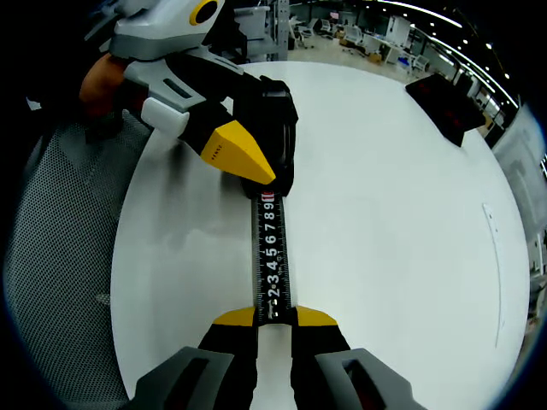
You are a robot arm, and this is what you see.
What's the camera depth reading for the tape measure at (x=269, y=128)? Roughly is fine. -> 118 mm.
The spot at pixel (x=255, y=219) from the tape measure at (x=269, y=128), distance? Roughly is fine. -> 70 mm.
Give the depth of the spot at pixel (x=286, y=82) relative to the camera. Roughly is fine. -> 262 mm.
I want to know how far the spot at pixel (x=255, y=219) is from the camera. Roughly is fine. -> 139 mm.
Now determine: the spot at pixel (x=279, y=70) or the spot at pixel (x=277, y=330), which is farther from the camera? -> The spot at pixel (x=279, y=70).
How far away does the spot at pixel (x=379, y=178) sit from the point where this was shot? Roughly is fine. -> 173 mm.
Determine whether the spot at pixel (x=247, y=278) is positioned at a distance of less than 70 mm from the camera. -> No.
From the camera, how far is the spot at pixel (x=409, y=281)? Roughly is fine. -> 129 mm.
